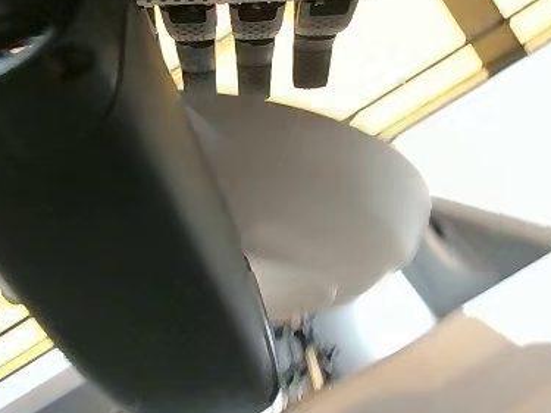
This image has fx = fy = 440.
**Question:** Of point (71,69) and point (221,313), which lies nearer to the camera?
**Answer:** Point (71,69) sits closer.

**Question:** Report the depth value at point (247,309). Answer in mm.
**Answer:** About 86 millimetres.

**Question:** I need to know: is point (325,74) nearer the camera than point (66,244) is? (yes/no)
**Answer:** No.

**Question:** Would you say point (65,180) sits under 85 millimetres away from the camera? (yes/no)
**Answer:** Yes.

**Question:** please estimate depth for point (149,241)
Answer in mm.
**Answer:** Approximately 63 millimetres.

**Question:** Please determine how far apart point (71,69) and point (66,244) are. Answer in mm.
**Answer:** Roughly 25 millimetres in a straight line.

